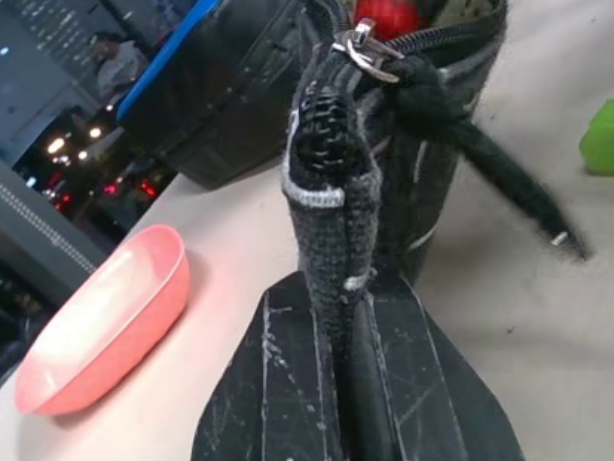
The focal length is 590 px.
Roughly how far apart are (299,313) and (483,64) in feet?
0.204

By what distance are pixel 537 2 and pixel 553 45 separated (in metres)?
0.065

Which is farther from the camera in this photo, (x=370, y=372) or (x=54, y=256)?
(x=54, y=256)

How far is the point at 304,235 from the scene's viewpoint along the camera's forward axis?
2.86 inches

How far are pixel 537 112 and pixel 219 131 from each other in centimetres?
24.4

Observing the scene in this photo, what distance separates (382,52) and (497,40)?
2.9cm

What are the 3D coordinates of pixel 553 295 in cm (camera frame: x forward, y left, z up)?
(18.0, -7.4, -2.0)

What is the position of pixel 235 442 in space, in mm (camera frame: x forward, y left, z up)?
(61, 8, -23)

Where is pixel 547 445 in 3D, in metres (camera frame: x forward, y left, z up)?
(0.145, -0.059, -0.053)

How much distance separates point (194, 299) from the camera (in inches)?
14.54

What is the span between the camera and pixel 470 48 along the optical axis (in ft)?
0.333

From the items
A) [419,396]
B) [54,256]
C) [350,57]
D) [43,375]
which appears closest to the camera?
[419,396]

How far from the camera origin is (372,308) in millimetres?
74

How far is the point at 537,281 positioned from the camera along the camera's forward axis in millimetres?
188

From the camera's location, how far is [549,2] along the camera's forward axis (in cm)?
33.8

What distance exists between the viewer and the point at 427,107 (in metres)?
0.096

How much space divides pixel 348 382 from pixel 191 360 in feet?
0.835

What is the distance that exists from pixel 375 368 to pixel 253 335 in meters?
0.016

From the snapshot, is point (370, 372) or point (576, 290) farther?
point (576, 290)

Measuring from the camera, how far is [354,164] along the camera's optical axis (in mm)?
70

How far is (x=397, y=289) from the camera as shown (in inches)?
3.05

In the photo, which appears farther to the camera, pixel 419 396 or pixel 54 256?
pixel 54 256

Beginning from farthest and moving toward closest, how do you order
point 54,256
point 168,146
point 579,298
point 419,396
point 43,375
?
1. point 54,256
2. point 168,146
3. point 43,375
4. point 579,298
5. point 419,396
